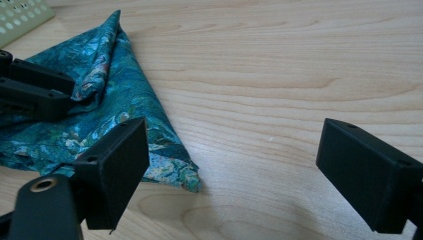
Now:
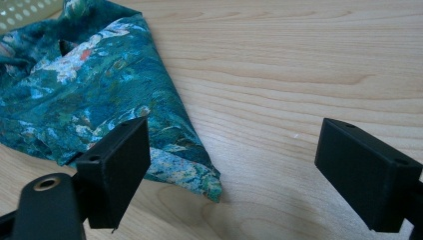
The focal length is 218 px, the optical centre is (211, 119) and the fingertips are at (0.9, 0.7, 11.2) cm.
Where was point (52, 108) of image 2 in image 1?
[44, 126]
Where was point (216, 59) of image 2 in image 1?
[194, 69]
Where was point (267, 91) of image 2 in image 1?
[243, 98]
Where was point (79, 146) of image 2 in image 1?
[68, 158]
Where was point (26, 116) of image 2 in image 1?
[18, 136]
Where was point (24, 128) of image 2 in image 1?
[17, 147]
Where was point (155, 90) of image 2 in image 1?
[134, 97]
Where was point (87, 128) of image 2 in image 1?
[75, 141]
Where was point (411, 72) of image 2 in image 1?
[372, 74]
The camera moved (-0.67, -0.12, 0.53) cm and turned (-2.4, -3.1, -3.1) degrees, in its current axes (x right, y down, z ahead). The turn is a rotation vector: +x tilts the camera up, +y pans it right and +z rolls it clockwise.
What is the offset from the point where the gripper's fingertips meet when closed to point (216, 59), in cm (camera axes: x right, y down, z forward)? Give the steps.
Same point in image 1: (194, 69)
Lens distortion: small
With the camera's turn undone = (194, 69) rotated by (2.4, 3.1, 3.1) degrees = (209, 59)
Disparity in x = 209 - 216 = -7 px, too small to triangulate
Depth ≈ 20.8 cm
Right of the camera = (x - centre x) · depth / focal length = (216 - 211) · 20.8 / 218 = 0.5 cm
Down from the camera = (y - centre y) · depth / focal length = (59 - 119) · 20.8 / 218 = -5.7 cm
From the fingertips = (right, down, depth) - fingertips = (0.5, -5.7, 20.8) - (0.9, 0.7, 11.2) = (-0.4, -6.4, 9.6) cm
Between the fingers? no
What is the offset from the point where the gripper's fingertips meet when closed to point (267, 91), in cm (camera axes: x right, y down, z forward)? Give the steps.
Same point in image 1: (243, 98)
Lens distortion: small
With the camera's turn undone = (243, 98) rotated by (2.4, 3.1, 3.1) degrees = (257, 91)
Disparity in x = 257 - 267 = -10 px
Pixels from centre = 257 - 211 = 46 px
Depth = (focal length · move right - pixels from centre · move ahead) / disparity = (218 · (-0.67) - 46 · 0.53) / (-10) = (-146.06 - 24.38) / (-10) = -170.44 / (-10) = 17.0 cm
Right of the camera = (x - centre x) · depth / focal length = (267 - 211) · 17.0 / 218 = 4.4 cm
Down from the camera = (y - centre y) · depth / focal length = (91 - 119) · 17.0 / 218 = -2.2 cm
From the fingertips = (right, down, depth) - fingertips = (4.4, -2.2, 17.0) - (0.9, 0.7, 11.2) = (3.5, -2.9, 5.8) cm
Between the fingers? no
